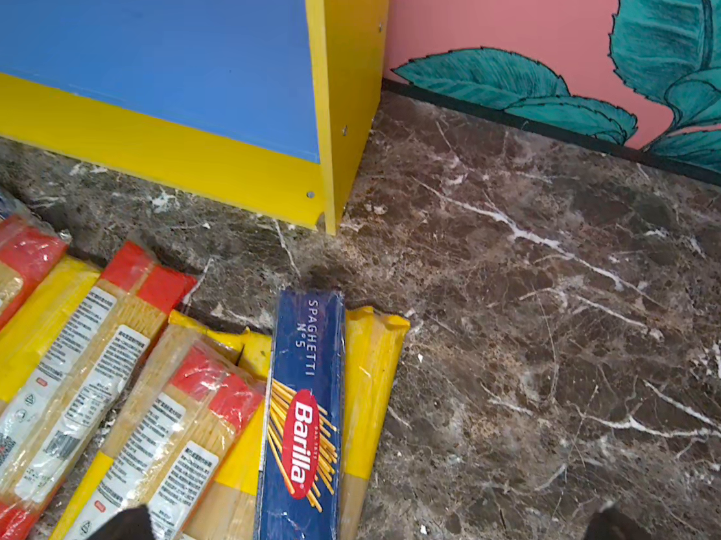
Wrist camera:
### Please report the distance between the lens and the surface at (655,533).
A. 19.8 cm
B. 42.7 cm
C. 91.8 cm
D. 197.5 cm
B

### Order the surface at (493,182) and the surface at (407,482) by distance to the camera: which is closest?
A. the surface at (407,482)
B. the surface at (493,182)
A

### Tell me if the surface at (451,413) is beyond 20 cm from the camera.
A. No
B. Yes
B

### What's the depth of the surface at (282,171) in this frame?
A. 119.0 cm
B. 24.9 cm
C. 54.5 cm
C

